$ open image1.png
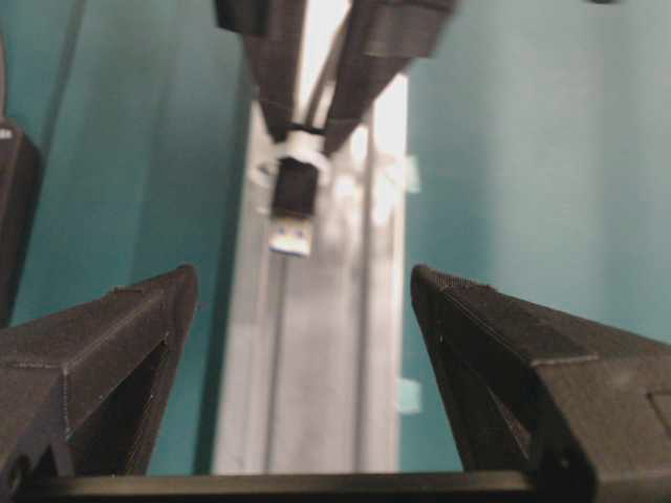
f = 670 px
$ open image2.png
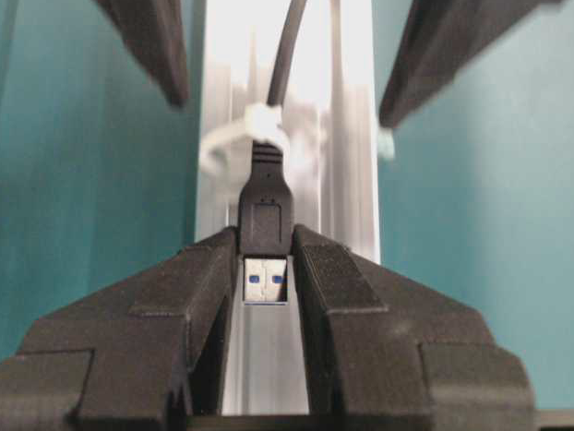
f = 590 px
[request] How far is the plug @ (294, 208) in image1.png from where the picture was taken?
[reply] Looks like 21.2 cm.
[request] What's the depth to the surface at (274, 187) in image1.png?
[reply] About 21.4 cm from the camera.
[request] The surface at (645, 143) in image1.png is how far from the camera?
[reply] It's about 28.9 cm away.
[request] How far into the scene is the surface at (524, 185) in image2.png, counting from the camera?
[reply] The depth is 21.8 cm.
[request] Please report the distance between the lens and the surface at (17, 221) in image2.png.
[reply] Roughly 21.9 cm.
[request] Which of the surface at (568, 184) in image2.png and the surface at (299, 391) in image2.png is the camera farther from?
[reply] It's the surface at (568, 184) in image2.png.
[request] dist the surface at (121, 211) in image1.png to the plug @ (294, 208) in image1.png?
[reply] Straight line: 9.1 cm.
